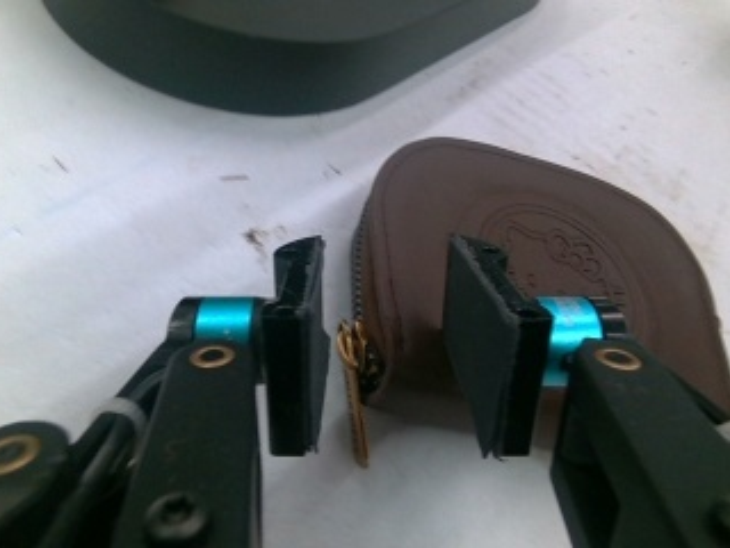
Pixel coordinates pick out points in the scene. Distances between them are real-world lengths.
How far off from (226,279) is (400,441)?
62mm

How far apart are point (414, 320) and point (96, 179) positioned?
0.099 meters

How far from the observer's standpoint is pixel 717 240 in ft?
0.711

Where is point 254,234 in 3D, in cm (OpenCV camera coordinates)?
(-3.2, -1.2, 14.3)

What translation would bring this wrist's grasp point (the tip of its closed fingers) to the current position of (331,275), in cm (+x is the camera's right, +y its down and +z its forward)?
(-1.4, -0.7, 3.1)

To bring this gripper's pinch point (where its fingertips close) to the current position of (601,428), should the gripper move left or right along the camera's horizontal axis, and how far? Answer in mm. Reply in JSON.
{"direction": "right", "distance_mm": 25}

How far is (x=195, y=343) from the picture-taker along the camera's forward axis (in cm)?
7.3

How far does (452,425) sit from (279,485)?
0.152ft

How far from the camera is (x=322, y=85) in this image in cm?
16.8

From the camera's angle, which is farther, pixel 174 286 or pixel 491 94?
pixel 491 94

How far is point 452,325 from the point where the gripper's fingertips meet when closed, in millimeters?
20

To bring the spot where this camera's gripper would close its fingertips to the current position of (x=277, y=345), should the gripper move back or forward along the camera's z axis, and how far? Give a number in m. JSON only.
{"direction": "back", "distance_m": 0.040}

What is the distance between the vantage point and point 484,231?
12.8cm

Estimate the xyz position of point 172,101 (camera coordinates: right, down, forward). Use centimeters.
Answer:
(-6.4, -5.7, 16.1)

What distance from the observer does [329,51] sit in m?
0.157

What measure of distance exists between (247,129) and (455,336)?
10.7cm

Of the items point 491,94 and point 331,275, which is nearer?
point 331,275

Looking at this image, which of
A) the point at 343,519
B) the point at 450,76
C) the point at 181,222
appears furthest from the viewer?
the point at 450,76

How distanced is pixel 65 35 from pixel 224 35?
2.51 inches

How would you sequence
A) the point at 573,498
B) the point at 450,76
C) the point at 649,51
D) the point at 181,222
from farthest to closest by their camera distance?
the point at 649,51 → the point at 450,76 → the point at 181,222 → the point at 573,498

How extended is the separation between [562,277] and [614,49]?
0.744 ft

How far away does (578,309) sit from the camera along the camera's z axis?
0.084m

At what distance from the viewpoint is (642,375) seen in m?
0.068

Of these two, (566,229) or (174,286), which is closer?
(174,286)

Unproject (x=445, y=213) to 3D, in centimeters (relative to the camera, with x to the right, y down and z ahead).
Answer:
(2.0, -1.5, 12.8)

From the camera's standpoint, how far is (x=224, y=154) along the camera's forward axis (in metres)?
0.156

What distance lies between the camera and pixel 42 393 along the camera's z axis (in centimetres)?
10.4
